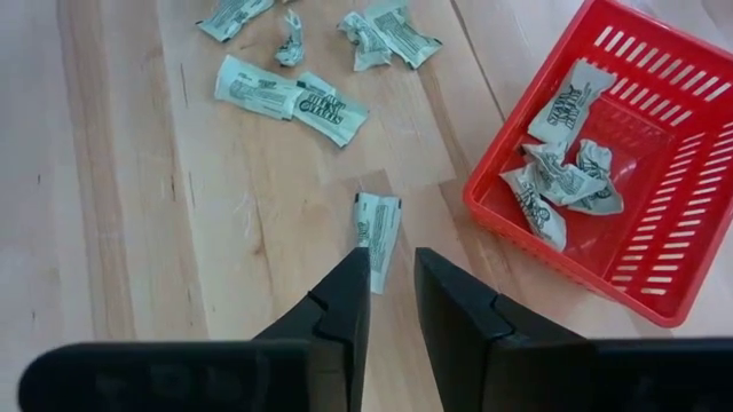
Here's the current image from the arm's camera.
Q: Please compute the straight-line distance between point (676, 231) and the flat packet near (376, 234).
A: 164 mm.
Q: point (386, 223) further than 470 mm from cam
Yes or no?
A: No.
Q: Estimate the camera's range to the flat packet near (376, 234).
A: 233 mm.
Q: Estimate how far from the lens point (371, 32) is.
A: 267 mm.
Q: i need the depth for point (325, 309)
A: 69 mm.
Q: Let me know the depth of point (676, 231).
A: 198 mm.
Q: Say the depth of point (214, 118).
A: 263 mm.
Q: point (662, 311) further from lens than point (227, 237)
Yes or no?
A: No.
